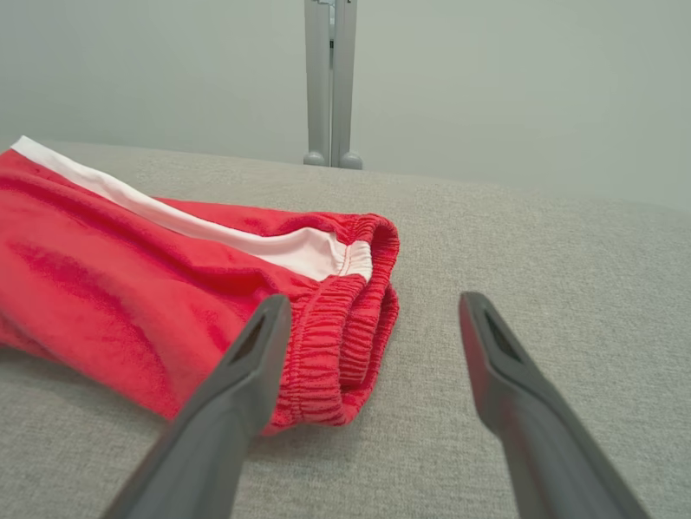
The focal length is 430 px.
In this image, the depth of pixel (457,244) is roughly 29.3 centimetres.
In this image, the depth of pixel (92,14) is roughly 62.4 centimetres.
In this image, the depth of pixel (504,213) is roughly 33.5 centimetres.
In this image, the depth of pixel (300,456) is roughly 16.8 centimetres.
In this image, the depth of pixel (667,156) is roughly 65.2 centimetres.
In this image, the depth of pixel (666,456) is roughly 17.6 centimetres.
